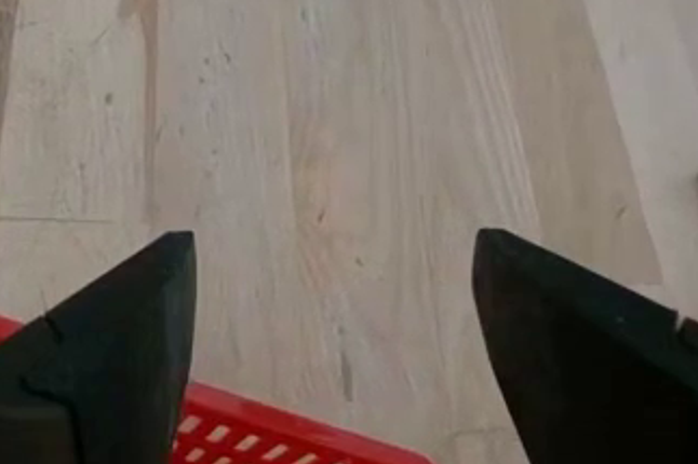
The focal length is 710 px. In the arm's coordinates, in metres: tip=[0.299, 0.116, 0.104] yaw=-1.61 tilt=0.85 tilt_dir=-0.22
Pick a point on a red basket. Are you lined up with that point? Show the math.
Red basket: pixel (260, 456)
Where the gripper would land if lowered straight down: (225, 367)
Gap right in the image ~ 0.003 m
Gap up in the image ~ -0.025 m
Image right, in the arm's axes = (cos(yaw), sin(yaw)) = (cos(-1.61), sin(-1.61)) = (-0.039, -0.999)
Image up, in the arm's axes = (-sin(yaw), cos(yaw)) = (0.999, -0.039)
Move = gap right * image right + gap up * image up = 0.003 * (-0.039, -0.999) + (-0.025) * (0.999, -0.039) = (-0.025, -0.002) m
Target = tip + move = (0.299, 0.116) + (-0.025, -0.002) = (0.274, 0.114) m
Distance to move = sqrt((-0.025)**2 + (-0.002)**2) = 0.025 m
Lined up (within 0.02 m)? 0.025 >= 0.02, so no
